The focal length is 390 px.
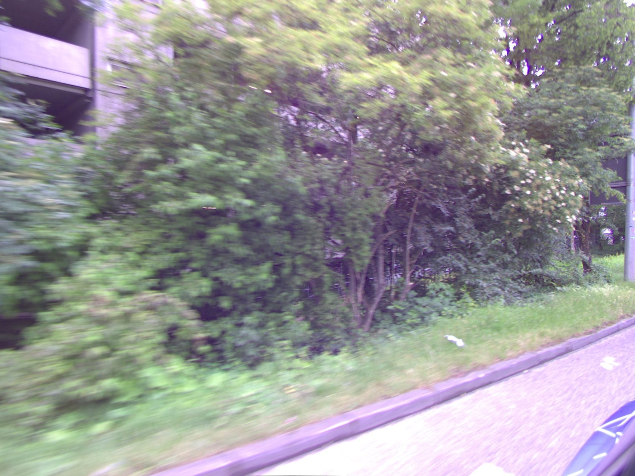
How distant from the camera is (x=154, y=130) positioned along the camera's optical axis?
4973 millimetres

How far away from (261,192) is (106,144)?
2296 millimetres

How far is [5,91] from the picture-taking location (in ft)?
9.57

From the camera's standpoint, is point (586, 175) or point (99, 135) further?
point (586, 175)

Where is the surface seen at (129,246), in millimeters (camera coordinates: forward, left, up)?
(4753, 2336, -102)

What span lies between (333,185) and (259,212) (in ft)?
6.42

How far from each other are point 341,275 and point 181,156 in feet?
15.6

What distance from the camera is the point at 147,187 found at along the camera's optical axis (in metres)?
4.89

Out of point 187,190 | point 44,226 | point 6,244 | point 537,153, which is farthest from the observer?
point 537,153

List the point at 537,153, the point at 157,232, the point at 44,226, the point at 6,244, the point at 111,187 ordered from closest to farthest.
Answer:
the point at 6,244 < the point at 44,226 < the point at 157,232 < the point at 111,187 < the point at 537,153

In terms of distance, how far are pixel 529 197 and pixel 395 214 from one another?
111 inches

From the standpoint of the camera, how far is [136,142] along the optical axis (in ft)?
17.5

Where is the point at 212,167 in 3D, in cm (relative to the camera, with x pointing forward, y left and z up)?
(507, 138, 88)

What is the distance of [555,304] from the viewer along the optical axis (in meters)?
7.73

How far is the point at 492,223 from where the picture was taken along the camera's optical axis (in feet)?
31.4

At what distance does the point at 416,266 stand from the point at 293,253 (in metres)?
4.56

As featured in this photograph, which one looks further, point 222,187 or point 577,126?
point 577,126

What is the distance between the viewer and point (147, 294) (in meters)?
5.44

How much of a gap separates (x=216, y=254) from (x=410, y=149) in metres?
5.76

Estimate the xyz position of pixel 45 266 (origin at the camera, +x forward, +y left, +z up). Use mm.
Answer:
(4080, 2931, -299)

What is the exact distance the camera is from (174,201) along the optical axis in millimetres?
4490

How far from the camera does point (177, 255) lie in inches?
195

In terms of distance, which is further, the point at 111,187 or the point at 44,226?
the point at 111,187
